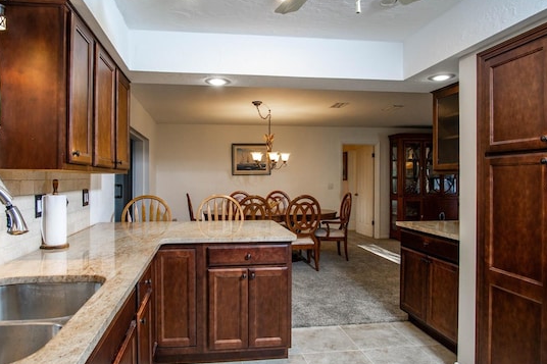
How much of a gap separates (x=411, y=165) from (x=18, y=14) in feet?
21.7

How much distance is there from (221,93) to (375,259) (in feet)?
10.7

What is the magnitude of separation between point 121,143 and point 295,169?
4670 millimetres

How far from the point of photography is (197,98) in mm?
4611

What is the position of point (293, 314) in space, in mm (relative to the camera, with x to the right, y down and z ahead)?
(175, 1185, 3209)

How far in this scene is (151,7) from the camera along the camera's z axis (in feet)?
7.26

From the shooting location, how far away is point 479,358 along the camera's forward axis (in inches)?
82.1

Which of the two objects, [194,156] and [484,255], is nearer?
[484,255]

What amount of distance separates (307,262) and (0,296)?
4.14 meters

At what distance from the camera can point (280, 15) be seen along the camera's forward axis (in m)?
2.33

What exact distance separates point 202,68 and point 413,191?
5490 mm

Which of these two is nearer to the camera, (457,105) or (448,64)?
(448,64)

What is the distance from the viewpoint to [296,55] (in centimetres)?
269

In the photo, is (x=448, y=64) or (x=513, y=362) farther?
(x=448, y=64)

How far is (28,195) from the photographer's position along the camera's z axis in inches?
71.7

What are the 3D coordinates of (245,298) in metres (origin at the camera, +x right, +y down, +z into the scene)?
(-0.18, 0.75, 2.30)

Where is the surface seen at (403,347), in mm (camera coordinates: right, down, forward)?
(949, 1210, 2664)

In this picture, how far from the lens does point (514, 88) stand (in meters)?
1.90

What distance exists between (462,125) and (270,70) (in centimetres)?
133

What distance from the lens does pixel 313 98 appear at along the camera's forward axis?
4.64 m

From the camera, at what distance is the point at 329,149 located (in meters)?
7.18

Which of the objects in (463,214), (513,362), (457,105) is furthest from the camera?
(457,105)

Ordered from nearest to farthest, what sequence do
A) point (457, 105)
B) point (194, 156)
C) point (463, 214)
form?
point (463, 214) → point (457, 105) → point (194, 156)
